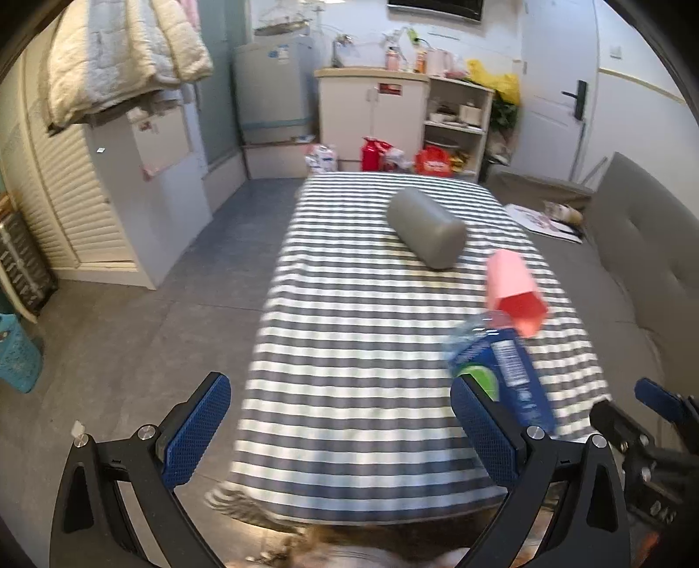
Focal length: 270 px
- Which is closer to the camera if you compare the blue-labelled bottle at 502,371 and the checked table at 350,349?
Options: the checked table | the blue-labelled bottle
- the blue-labelled bottle
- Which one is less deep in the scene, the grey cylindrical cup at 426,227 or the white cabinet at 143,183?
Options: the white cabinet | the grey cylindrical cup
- the grey cylindrical cup
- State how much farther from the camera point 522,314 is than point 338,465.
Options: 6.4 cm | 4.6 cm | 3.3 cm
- 4.6 cm
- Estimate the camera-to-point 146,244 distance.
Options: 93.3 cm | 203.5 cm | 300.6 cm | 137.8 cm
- 93.3 cm
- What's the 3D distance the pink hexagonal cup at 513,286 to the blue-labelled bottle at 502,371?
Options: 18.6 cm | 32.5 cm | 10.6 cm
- 10.6 cm
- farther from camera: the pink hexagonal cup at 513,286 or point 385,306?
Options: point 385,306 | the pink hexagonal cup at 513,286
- point 385,306
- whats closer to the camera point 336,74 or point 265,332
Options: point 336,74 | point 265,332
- point 265,332
